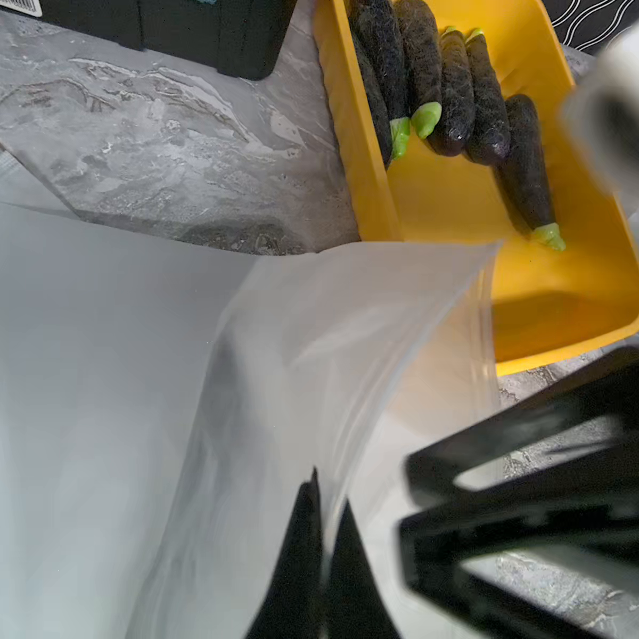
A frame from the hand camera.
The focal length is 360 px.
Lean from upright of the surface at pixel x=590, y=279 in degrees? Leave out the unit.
11
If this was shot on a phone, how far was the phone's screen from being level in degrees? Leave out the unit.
24
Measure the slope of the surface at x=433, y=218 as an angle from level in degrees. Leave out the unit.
1
